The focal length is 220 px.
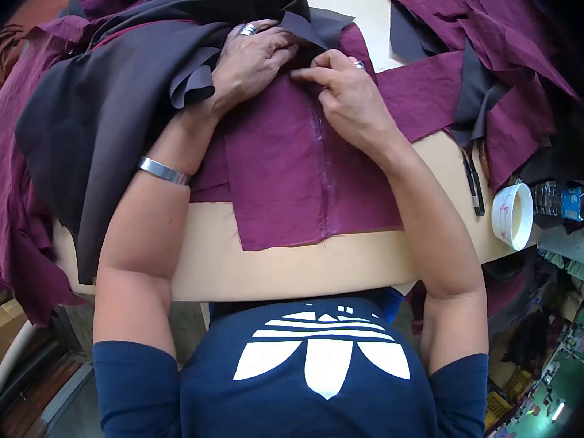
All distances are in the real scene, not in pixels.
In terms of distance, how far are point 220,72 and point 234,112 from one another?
5.0cm

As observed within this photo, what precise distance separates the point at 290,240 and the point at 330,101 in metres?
0.141

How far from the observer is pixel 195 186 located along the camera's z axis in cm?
21.3

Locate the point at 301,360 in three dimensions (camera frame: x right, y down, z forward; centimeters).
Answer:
(1.0, 12.5, 17.0)

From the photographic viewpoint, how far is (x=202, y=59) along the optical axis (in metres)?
0.154

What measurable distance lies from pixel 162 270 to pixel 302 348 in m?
0.154

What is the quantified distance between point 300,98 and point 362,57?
0.299 feet

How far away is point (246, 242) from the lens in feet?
0.747

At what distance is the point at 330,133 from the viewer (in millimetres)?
215

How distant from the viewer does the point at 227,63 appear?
159 millimetres

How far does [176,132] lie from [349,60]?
0.172 m

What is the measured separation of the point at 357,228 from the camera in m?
0.235

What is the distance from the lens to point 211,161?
0.211 metres

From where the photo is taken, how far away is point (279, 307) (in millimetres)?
229

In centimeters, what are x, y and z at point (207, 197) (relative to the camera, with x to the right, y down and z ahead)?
(-8.6, -2.2, 21.8)

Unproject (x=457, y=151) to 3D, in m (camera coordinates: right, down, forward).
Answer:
(0.233, -0.097, 0.241)

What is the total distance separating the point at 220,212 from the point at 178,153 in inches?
3.06

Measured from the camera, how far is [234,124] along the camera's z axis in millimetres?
207
